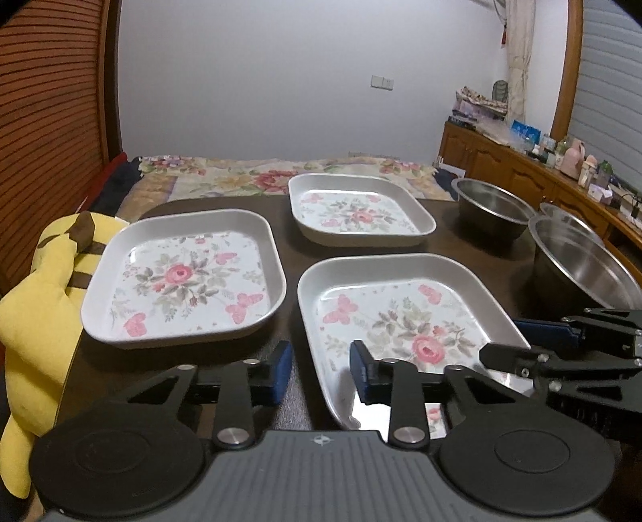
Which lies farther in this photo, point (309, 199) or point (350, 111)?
point (350, 111)

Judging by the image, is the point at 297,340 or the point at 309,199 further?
the point at 309,199

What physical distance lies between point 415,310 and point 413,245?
10.5 centimetres

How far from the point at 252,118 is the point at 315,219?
6.185 feet

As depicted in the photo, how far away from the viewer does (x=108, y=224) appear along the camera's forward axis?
0.412 m

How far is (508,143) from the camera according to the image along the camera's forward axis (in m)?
1.503

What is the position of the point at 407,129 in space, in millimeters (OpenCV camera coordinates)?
(645, -1166, 2069)

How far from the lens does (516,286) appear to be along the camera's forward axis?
270 mm

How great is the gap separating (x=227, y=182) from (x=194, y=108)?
1124 millimetres

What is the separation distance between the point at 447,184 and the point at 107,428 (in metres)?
1.523

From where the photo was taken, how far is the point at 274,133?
1911mm

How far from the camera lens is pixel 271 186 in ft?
3.493

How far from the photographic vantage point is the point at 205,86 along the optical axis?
1.573 m

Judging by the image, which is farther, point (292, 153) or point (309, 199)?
point (292, 153)

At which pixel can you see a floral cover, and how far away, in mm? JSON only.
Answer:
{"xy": [280, 172], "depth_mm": 1202}

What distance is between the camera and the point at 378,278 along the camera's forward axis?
0.762ft

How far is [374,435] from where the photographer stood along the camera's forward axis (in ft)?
0.200

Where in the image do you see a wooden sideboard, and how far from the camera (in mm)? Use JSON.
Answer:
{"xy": [541, 172], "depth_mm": 1242}

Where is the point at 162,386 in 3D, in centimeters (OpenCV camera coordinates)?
(-5.3, 3.5, 8.2)

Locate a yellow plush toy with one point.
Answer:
(36, 321)
